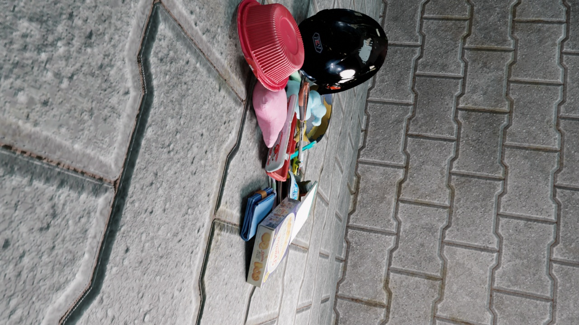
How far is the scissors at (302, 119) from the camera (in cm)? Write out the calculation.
Edge pixels: (305, 77), (298, 159)
Real span across the view: about 22.0 cm
Span in the image = sqrt((305 - 298)^2 + (159 - 77)^2) = 82 px
Focal length: about 420 px
Distance from the camera = focal length * real span / span in the image = 420 * 22.0 / 82 = 112.7 cm
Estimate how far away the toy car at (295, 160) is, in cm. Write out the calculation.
Edge pixels: (296, 149), (297, 174)
Real span across the view: about 7.7 cm
Span in the image = sqrt((297 - 296)^2 + (174 - 149)^2) = 25 px
Distance from the camera = focal length * real span / span in the image = 420 * 7.7 / 25 = 129.4 cm
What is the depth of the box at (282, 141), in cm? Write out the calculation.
Edge pixels: (291, 94), (276, 180)
Real span across the view: about 22.2 cm
Span in the image = sqrt((291 - 276)^2 + (180 - 94)^2) = 87 px
Distance from the camera = focal length * real span / span in the image = 420 * 22.2 / 87 = 107.2 cm
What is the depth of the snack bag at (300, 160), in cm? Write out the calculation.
Edge pixels: (300, 142), (299, 175)
Real span across the view: about 10.8 cm
Span in the image = sqrt((300 - 299)^2 + (175 - 142)^2) = 33 px
Distance from the camera = focal length * real span / span in the image = 420 * 10.8 / 33 = 137.5 cm
